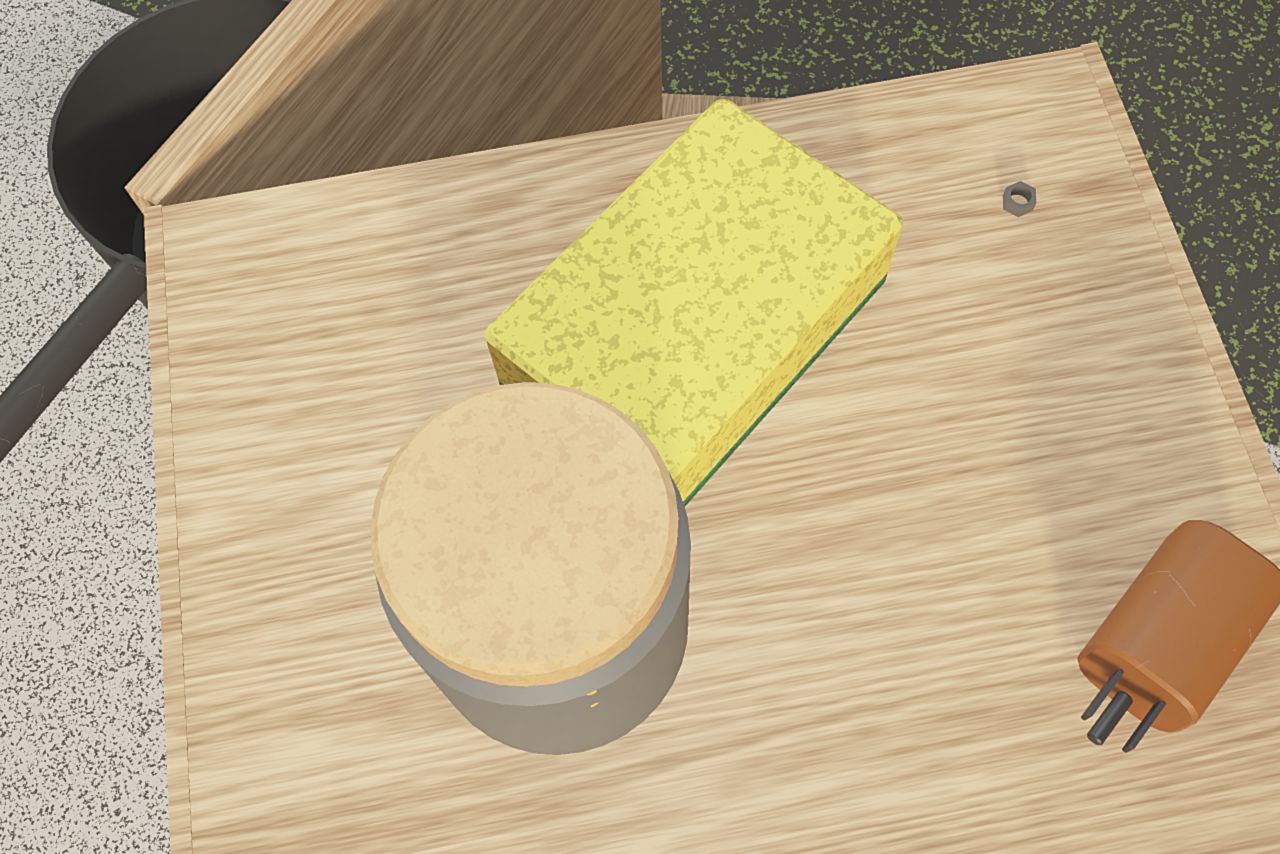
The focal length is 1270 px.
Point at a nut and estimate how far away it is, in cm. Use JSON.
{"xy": [1021, 191], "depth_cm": 41.8}
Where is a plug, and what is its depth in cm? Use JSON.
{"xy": [1178, 631], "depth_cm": 32.9}
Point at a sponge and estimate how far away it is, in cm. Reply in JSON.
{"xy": [703, 290], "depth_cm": 36.8}
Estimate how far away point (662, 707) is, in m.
0.357
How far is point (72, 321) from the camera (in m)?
0.685
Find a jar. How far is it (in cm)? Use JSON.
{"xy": [536, 565], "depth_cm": 27.4}
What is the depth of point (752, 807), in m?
0.346
